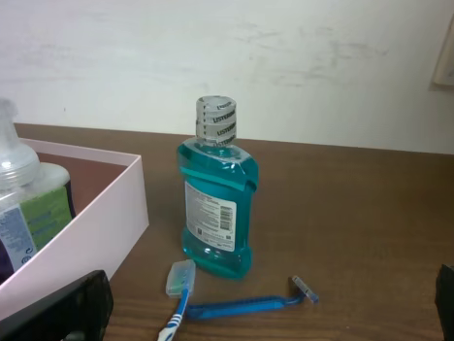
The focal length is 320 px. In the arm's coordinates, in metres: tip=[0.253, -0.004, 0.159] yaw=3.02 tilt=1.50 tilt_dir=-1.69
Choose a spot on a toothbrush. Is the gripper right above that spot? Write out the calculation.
Toothbrush: pixel (181, 276)
Spot straight below the gripper: below the image
Error right in the image ~ -0.065 m
Error up in the image ~ 0.149 m
Image right, in the arm's axes = (cos(yaw), sin(yaw)) = (cos(3.02), sin(3.02)) = (-0.993, 0.121)
Image up, in the arm's axes = (-sin(yaw), cos(yaw)) = (-0.121, -0.993)
Move = error right * image right + error up * image up = -0.065 * (-0.993, 0.121) + 0.149 * (-0.121, -0.993) = (0.047, -0.156) m
Goal = tip + move = (0.253, -0.004) + (0.047, -0.156) = (0.300, -0.160) m
Distance to move = sqrt(0.047**2 + (-0.156)**2) = 0.163 m
Lined up (within 0.02 m)? 0.163 >= 0.02, so no
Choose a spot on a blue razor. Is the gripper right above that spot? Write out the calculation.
Blue razor: pixel (201, 312)
Spot straight below the gripper: below the image
Error right in the image ~ -0.039 m
Error up in the image ~ 0.112 m
Image right, in the arm's axes = (cos(yaw), sin(yaw)) = (cos(3.02), sin(3.02)) = (-0.993, 0.121)
Image up, in the arm's axes = (-sin(yaw), cos(yaw)) = (-0.121, -0.993)
Move = error right * image right + error up * image up = -0.039 * (-0.993, 0.121) + 0.112 * (-0.121, -0.993) = (0.025, -0.116) m
Goal = tip + move = (0.253, -0.004) + (0.025, -0.116) = (0.278, -0.120) m
Distance to move = sqrt(0.025**2 + (-0.116)**2) = 0.119 m
Lined up (within 0.02 m)? 0.119 >= 0.02, so no
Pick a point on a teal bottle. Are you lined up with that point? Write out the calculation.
Teal bottle: pixel (218, 167)
Spot straight below the gripper: below the image
Error right in the image ~ -0.032 m
Error up in the image ~ 0.157 m
Image right, in the arm's axes = (cos(yaw), sin(yaw)) = (cos(3.02), sin(3.02)) = (-0.993, 0.121)
Image up, in the arm's axes = (-sin(yaw), cos(yaw)) = (-0.121, -0.993)
Move = error right * image right + error up * image up = -0.032 * (-0.993, 0.121) + 0.157 * (-0.121, -0.993) = (0.013, -0.160) m
Goal = tip + move = (0.253, -0.004) + (0.013, -0.160) = (0.266, -0.164) m
Distance to move = sqrt(0.013**2 + (-0.160)**2) = 0.161 m
Lined up (within 0.02 m)? 0.161 >= 0.02, so no
